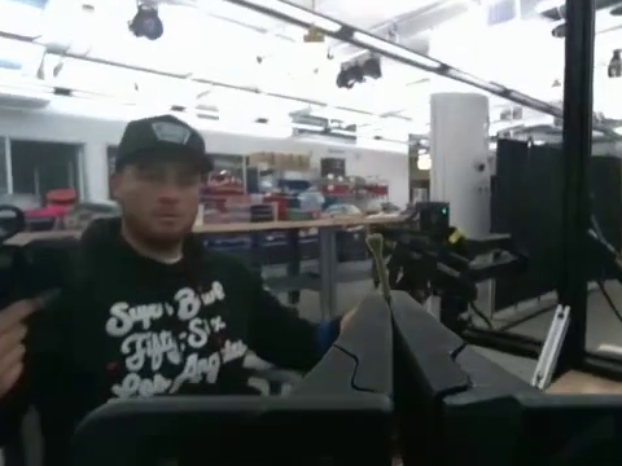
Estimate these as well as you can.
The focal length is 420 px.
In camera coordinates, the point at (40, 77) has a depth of 4.3 m.
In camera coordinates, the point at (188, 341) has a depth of 0.8 m.
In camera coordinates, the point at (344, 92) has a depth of 4.6 m.
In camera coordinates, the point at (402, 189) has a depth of 4.6 m.
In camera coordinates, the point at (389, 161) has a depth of 4.6 m.
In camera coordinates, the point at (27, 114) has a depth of 4.3 m.
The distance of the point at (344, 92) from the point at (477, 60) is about 1.4 m.
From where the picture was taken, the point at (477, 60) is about 4.0 m away.
